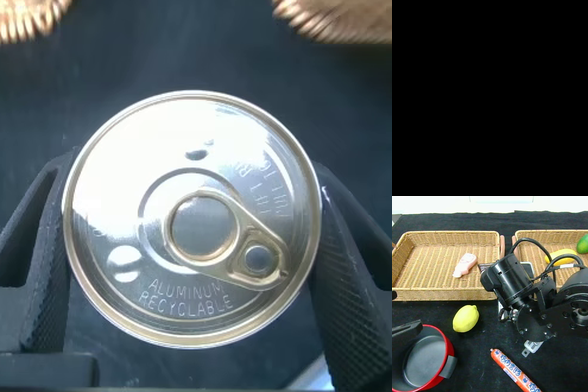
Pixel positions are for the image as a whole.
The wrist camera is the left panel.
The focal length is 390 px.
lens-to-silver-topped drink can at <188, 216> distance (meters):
0.103
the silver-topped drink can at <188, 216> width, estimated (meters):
0.070
